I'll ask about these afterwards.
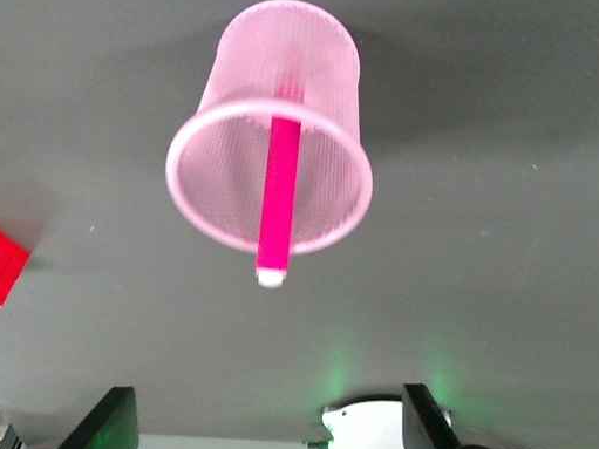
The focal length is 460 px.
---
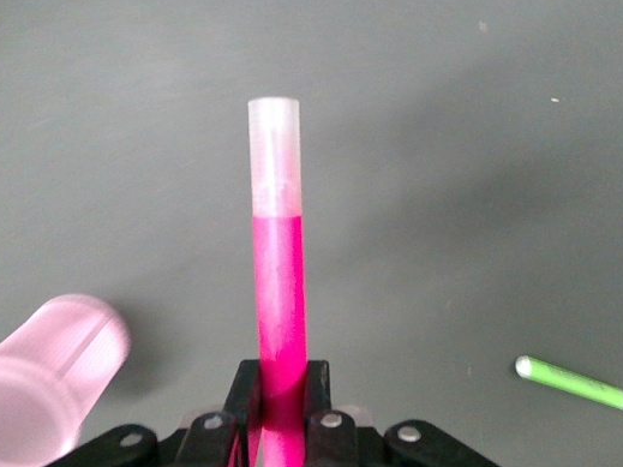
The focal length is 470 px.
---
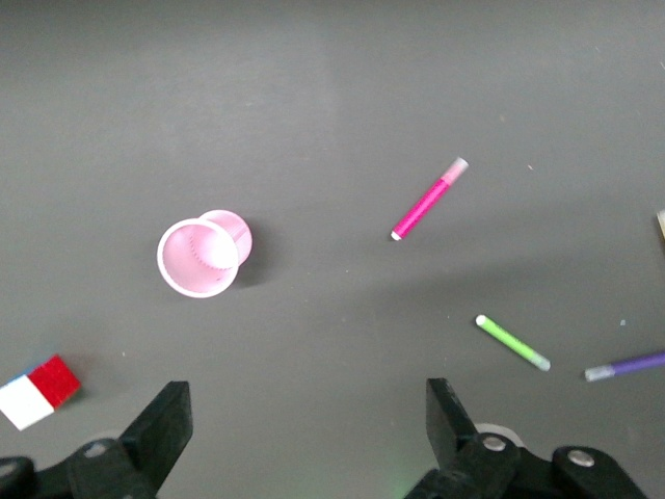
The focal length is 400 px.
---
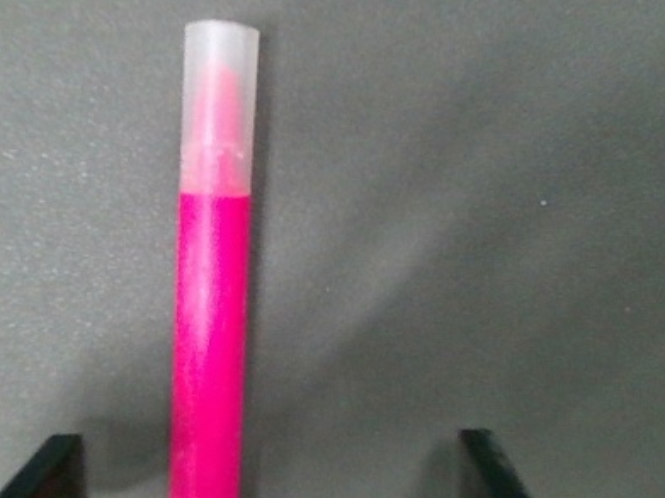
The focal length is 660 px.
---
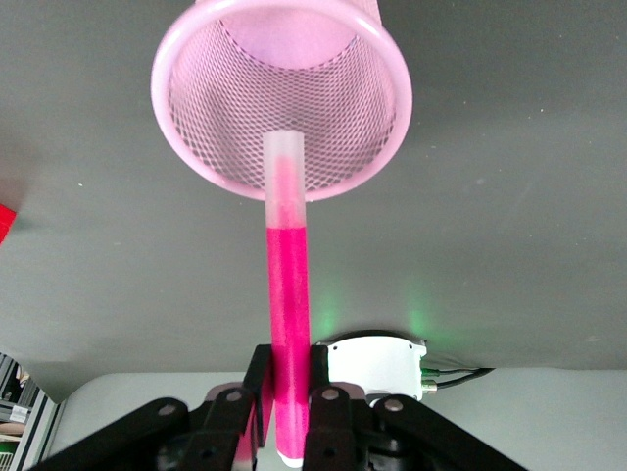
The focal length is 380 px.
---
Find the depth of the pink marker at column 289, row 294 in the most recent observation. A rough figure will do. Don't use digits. Fourteen centimetres.
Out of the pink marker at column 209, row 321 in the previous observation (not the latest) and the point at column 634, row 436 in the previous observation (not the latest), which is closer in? The pink marker at column 209, row 321 in the previous observation (not the latest).
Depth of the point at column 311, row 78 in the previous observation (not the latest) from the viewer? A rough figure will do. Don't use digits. Fifteen centimetres.
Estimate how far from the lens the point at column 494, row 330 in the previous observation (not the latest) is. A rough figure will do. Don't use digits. Sixteen centimetres.
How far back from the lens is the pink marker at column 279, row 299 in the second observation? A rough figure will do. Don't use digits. Fifteen centimetres.
